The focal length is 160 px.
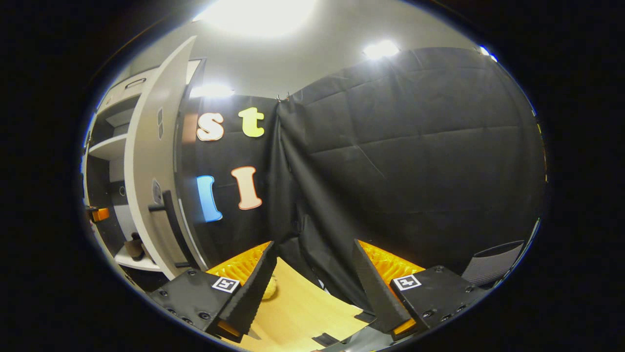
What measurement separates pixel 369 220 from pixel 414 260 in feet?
1.098

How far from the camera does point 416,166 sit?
50.0 cm

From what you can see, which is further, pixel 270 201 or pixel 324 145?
pixel 270 201

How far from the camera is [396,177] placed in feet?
1.839

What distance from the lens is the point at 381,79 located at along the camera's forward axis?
534 mm

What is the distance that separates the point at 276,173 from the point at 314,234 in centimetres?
53.9

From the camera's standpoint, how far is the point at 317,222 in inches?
35.83

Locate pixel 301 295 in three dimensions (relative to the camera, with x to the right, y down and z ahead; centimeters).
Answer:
(-5.1, 57.2, 49.6)

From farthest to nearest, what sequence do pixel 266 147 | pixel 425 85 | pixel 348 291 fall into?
pixel 266 147 → pixel 348 291 → pixel 425 85

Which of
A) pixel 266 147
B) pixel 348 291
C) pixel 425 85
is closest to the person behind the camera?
pixel 425 85

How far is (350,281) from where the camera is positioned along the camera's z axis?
0.757m

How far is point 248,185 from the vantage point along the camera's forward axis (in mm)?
930

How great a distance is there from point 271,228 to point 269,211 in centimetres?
13.2

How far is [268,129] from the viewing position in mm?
1072

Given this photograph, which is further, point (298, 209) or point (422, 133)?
point (298, 209)

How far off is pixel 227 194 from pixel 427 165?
1.008 m

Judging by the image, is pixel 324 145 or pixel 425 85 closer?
pixel 425 85

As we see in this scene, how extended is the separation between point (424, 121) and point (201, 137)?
1.096 metres

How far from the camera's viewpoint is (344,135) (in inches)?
27.56

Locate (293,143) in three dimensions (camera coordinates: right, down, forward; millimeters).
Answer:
(-133, -276, 1005)

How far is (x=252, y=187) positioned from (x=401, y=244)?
3.028 ft

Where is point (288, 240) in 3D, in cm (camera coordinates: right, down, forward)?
(-17.4, 49.2, 102.6)

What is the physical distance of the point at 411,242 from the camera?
1.740ft
